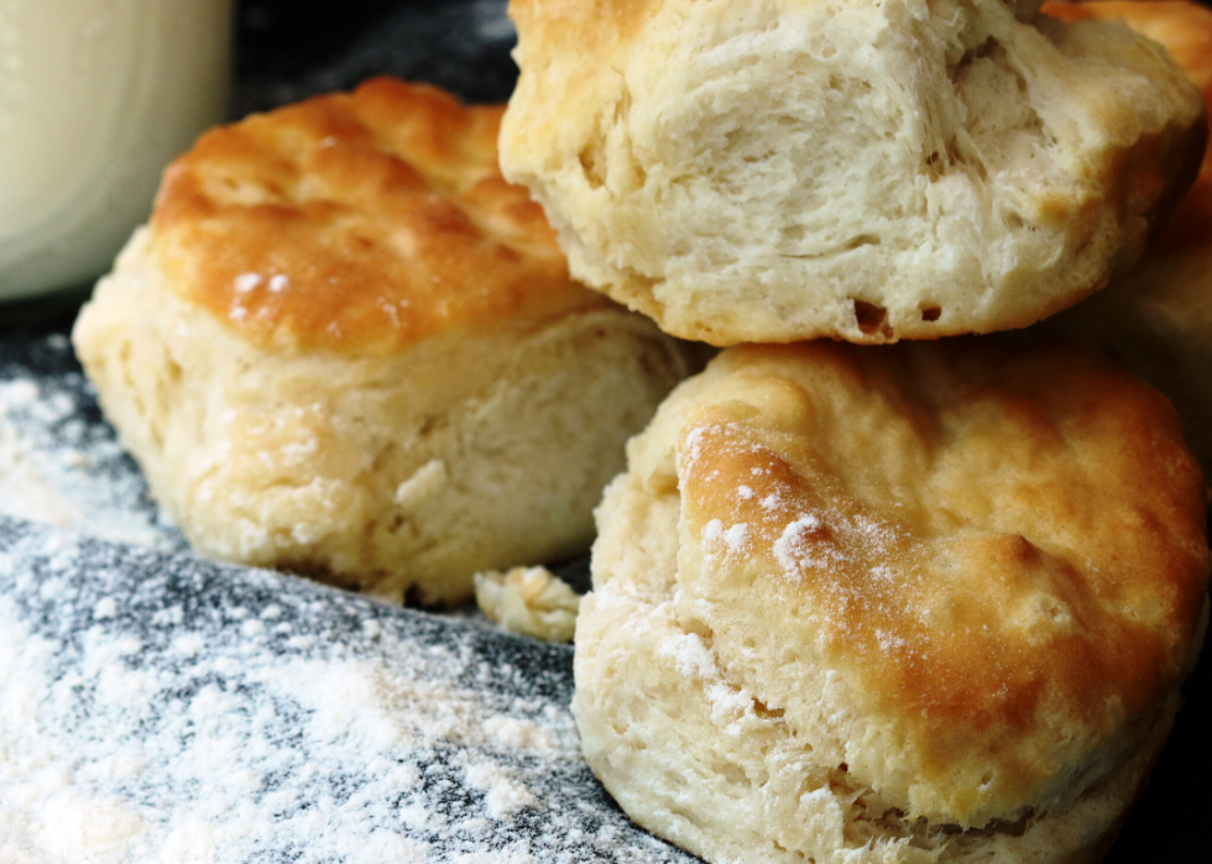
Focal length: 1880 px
depth of the biscuit crumb at (528, 602)
I need it in centimetres.

20.3

